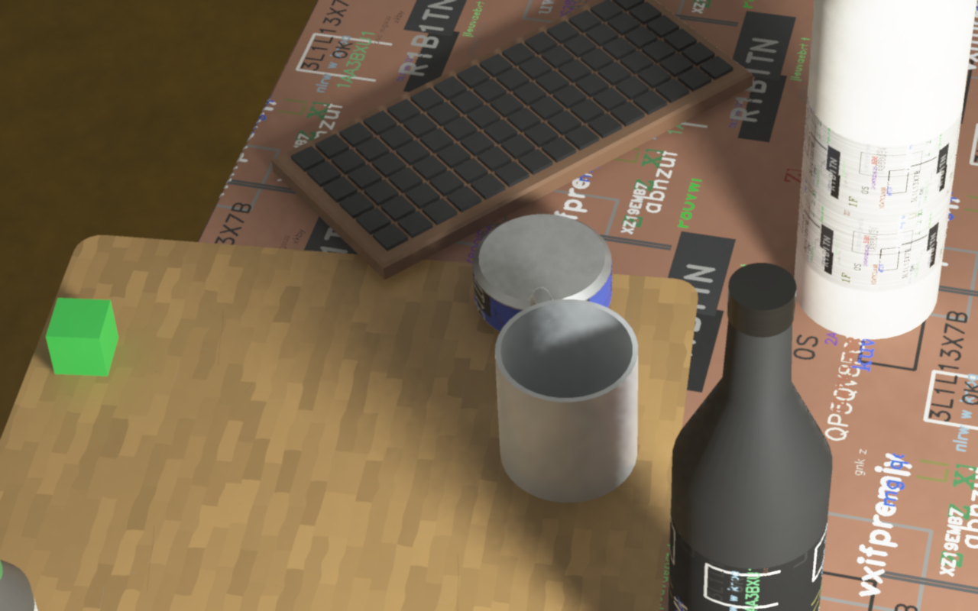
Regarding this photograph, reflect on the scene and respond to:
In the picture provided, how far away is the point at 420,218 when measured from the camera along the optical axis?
1513mm

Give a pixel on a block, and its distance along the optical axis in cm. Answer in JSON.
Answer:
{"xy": [82, 337], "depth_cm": 142.8}

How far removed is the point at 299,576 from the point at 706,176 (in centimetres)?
40.7

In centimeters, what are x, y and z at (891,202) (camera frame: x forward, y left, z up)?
(136.8, -23.0, 5.9)

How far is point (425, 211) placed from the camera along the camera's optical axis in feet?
4.978

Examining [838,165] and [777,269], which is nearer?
[777,269]

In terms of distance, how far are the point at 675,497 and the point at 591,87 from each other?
1.681ft

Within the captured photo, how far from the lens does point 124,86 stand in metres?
2.869

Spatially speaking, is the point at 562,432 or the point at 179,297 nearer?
the point at 562,432

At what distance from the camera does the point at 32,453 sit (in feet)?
4.618

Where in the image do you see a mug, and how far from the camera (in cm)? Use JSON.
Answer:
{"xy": [567, 430], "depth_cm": 132.2}

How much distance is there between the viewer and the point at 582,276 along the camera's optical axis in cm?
144.4

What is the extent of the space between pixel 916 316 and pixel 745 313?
1.383 ft

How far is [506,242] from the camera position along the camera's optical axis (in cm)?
146.8

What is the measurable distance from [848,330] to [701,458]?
1.170ft

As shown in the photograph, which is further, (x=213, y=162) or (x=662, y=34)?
(x=213, y=162)

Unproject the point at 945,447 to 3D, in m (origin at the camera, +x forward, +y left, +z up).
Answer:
(1.384, -0.264, -0.082)

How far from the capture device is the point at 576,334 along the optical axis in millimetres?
1377

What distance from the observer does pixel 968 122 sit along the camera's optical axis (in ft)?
5.197
